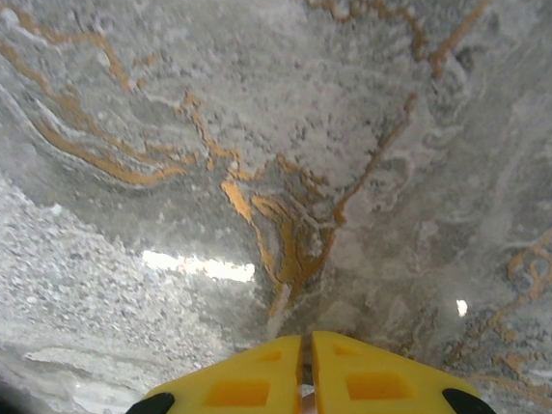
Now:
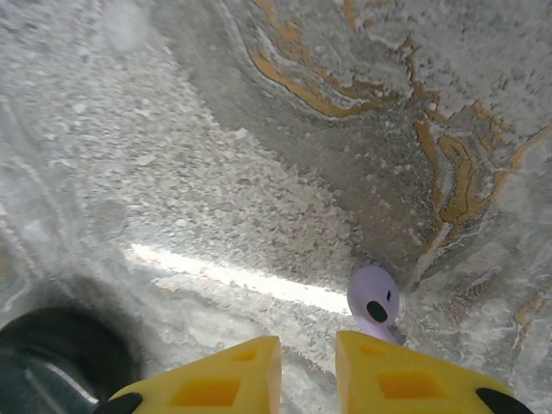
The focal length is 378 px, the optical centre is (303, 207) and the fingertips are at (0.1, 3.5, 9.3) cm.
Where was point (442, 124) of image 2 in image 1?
[250, 183]
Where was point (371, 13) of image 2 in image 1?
[141, 71]
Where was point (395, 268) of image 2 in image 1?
[247, 332]
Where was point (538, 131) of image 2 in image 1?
[354, 181]
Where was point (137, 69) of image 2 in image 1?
out of view
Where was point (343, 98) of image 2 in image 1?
[141, 165]
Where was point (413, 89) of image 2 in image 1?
[208, 148]
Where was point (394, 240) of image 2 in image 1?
[237, 305]
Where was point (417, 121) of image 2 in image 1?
[223, 181]
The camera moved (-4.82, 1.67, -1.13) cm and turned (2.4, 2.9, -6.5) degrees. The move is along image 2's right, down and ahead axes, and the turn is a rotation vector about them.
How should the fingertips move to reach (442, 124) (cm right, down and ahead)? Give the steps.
In image 1: (250, 183)
Lens distortion: small
Corrected for the turn = (250, 183) rotated by (-2.4, -2.9, 6.5) degrees = (233, 192)
Parallax in x = 233 - 442 = -209 px
Pixels from centre = 233 - 303 = -70 px
Depth = (focal length * move right - pixels from centre * move ahead) / parallax = (378 * (-4.82) - (-70) * (-1.13)) / (-209) = (-1821.96 - 79.1) / (-209) = -1901.06 / (-209) = 9.1 cm
Right of the camera = (x - centre x) * depth / focal length = (442 - 303) * 9.1 / 378 = 3.3 cm
Down from the camera = (y - centre y) * depth / focal length = (124 - 207) * 9.1 / 378 = -2.0 cm
From the fingertips = (right, down, depth) - fingertips = (3.3, -2.0, 9.1) - (0.1, 3.5, 9.3) = (3.2, -5.5, -0.2) cm
Would the fingertips close on that exact spot? no
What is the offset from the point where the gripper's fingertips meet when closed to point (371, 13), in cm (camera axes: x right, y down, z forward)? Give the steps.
In image 1: (141, 71)
Lens distortion: small
Corrected for the turn = (141, 71) rotated by (-2.4, -2.9, 6.5) degrees = (136, 67)
Parallax in x = 136 - 371 = -235 px
Pixels from centre = 136 - 303 = -167 px
Depth = (focal length * move right - pixels from centre * move ahead) / parallax = (378 * (-4.82) - (-167) * (-1.13)) / (-235) = (-1821.96 - 188.71) / (-235) = -2010.67 / (-235) = 8.6 cm
Right of the camera = (x - centre x) * depth / focal length = (371 - 303) * 8.6 / 378 = 1.5 cm
Down from the camera = (y - centre y) * depth / focal length = (13 - 207) * 8.6 / 378 = -4.4 cm
From the fingertips = (right, down, depth) - fingertips = (1.5, -4.4, 8.6) - (0.1, 3.5, 9.3) = (1.4, -7.9, -0.7) cm
Would the fingertips close on that exact spot? no
